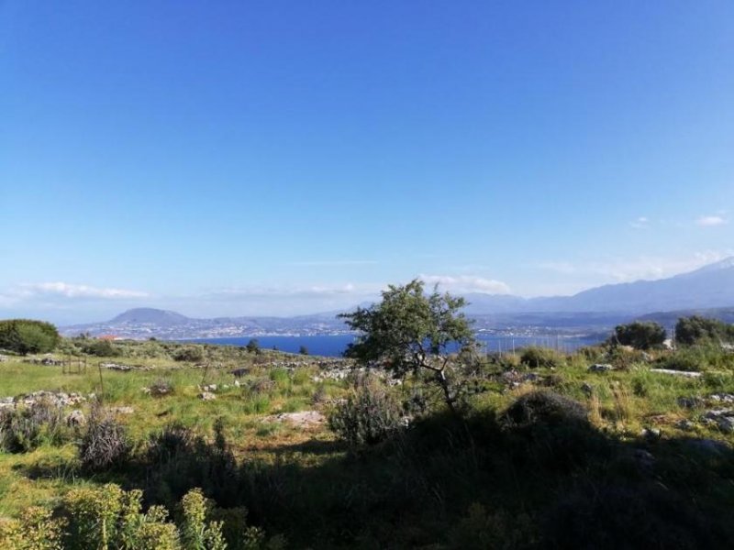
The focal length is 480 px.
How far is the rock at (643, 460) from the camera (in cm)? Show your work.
Edge pixels: (633, 451), (654, 467)
Real span: about 31.7 cm
Span in pixels = sqrt((654 - 633)^2 + (467 - 451)^2) = 26 px
Depth = focal length * real span / span in pixels = 480 * 31.7 / 26 = 585.2 cm
